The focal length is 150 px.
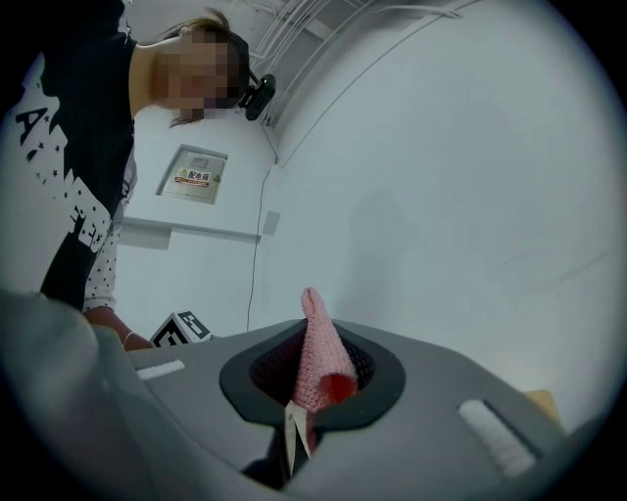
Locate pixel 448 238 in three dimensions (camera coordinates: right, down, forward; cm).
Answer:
(31.1, -2.2, 27.7)

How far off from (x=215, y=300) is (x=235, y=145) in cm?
138.0

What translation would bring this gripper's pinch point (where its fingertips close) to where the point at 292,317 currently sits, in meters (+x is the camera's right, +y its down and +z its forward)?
(-0.119, 0.333, 0.660)

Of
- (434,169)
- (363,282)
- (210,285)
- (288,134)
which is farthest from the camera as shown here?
(288,134)

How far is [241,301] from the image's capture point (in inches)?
37.22

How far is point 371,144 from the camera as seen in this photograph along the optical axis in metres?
0.483

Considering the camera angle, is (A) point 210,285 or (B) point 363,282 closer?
(B) point 363,282

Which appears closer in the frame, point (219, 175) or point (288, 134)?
point (219, 175)

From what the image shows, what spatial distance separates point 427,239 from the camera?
319mm

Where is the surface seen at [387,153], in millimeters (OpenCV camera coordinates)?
(248, -326, 428)

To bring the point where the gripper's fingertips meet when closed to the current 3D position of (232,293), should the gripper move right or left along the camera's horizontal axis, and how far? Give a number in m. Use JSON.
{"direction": "left", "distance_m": 0.567}

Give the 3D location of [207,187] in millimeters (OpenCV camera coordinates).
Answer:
(-843, -472, 956)

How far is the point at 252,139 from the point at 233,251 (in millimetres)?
1206

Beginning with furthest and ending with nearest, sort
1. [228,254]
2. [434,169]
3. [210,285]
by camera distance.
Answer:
[228,254], [210,285], [434,169]

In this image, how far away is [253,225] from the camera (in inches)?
42.49

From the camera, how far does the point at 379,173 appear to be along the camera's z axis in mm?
453

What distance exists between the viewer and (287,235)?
940 millimetres

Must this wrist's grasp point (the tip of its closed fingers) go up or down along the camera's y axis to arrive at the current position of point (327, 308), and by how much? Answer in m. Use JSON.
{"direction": "down", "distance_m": 0.197}

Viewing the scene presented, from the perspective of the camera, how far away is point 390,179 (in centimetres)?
41.9

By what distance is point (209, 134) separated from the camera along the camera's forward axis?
101.0 cm

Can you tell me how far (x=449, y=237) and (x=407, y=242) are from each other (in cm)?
10.9

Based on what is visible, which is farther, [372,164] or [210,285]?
[210,285]

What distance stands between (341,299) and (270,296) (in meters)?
0.651

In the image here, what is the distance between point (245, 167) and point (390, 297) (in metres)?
1.432

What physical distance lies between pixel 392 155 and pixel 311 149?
619 millimetres

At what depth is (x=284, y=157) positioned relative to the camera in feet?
3.966

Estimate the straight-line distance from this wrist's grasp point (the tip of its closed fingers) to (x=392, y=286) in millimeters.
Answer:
360
